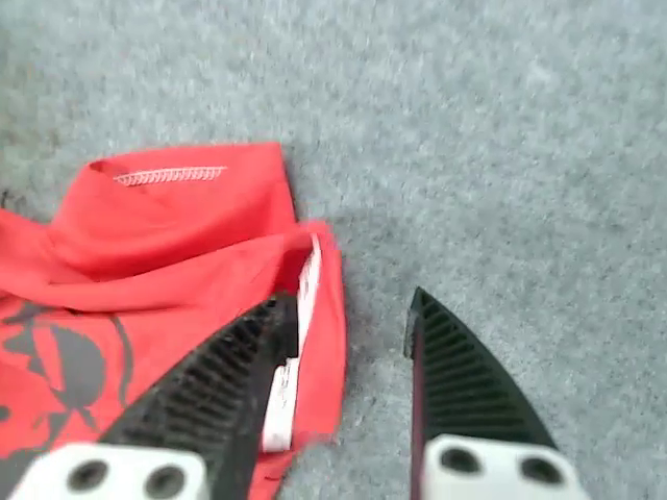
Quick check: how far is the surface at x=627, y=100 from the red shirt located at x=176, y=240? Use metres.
0.235
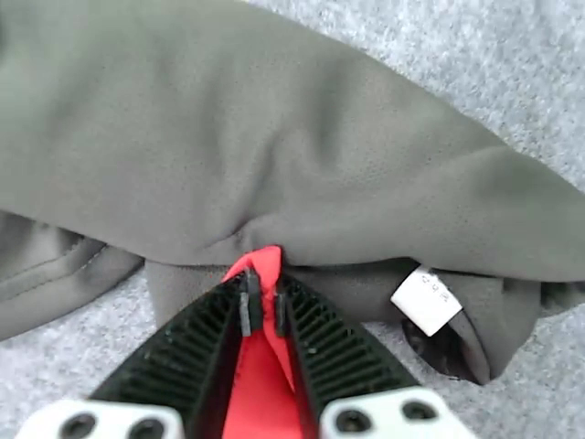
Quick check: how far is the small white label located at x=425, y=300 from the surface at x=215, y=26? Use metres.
0.109
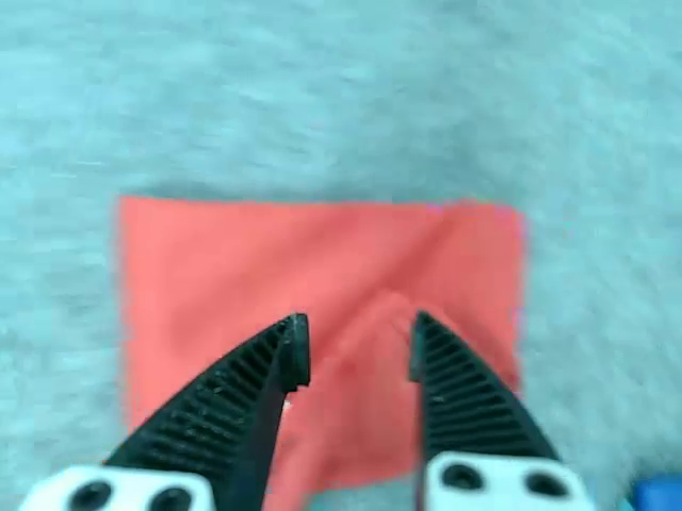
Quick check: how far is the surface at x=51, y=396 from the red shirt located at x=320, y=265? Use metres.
0.128
